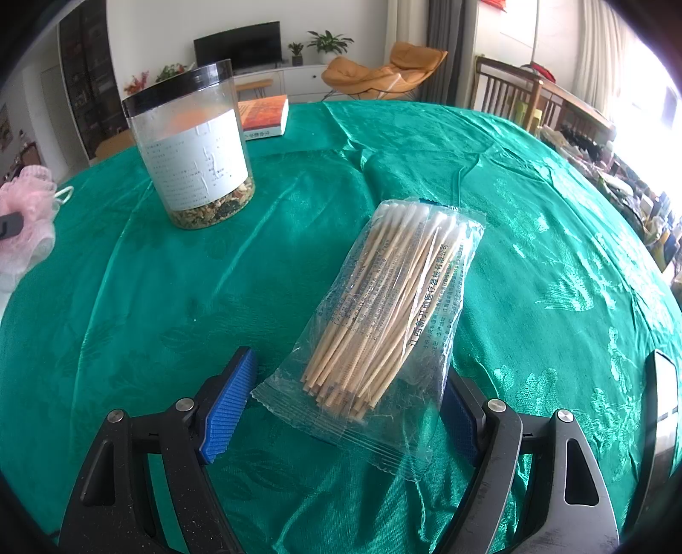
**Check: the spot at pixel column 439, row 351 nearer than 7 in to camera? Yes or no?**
yes

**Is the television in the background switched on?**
No, its screen is dark.

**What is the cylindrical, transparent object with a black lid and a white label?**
It is a jar containing a small amount of dry, flaky material.

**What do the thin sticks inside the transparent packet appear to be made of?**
Wood or bamboo, with cotton tips.

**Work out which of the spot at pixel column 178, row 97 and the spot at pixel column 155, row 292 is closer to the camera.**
The spot at pixel column 178, row 97 is the nearer one.

